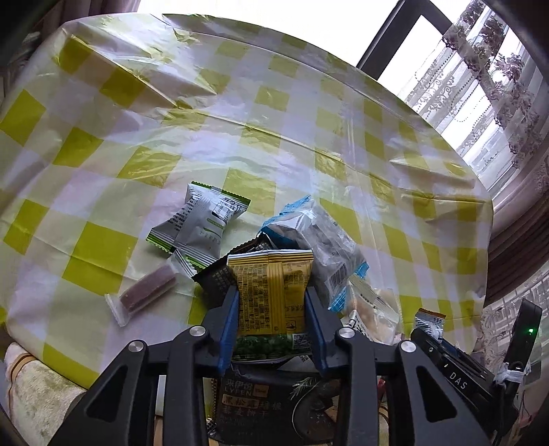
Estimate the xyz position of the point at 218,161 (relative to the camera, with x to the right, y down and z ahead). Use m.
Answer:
(-0.060, -0.086, 0.225)

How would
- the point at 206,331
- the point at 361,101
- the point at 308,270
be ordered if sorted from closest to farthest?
the point at 206,331 → the point at 308,270 → the point at 361,101

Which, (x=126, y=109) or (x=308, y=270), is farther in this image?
(x=126, y=109)

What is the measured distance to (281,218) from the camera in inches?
6.45

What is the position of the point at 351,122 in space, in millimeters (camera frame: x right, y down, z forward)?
(161, -231, 360)

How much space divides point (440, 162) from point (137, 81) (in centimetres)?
60.3

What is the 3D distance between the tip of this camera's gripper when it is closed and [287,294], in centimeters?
2.3

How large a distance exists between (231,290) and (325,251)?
8.1cm

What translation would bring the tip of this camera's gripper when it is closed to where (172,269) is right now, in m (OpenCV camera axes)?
(-0.068, -0.013, 0.004)

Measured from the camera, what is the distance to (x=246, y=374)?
104 mm

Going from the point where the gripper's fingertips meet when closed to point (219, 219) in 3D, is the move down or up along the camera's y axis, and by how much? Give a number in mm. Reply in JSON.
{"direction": "up", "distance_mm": 48}

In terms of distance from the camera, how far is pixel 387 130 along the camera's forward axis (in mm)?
393

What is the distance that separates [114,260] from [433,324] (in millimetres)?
318

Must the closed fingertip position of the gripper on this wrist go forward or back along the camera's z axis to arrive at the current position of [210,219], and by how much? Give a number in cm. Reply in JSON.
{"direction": "forward", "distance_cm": 2.3}

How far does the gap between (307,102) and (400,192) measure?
24.9 centimetres

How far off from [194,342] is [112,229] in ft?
0.444

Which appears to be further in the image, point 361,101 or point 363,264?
point 361,101

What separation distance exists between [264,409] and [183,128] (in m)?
0.302

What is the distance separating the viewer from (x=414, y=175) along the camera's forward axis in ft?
1.176

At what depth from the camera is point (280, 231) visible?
15.2 cm

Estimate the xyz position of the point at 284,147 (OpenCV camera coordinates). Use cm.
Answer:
(2.0, -12.9, 28.4)

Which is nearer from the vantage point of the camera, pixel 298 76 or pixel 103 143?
pixel 103 143

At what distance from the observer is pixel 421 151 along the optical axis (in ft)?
1.264

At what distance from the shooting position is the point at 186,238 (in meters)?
0.145

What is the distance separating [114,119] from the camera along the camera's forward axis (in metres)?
0.186

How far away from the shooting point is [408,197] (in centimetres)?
34.8

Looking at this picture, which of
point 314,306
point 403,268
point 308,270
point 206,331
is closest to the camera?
point 206,331
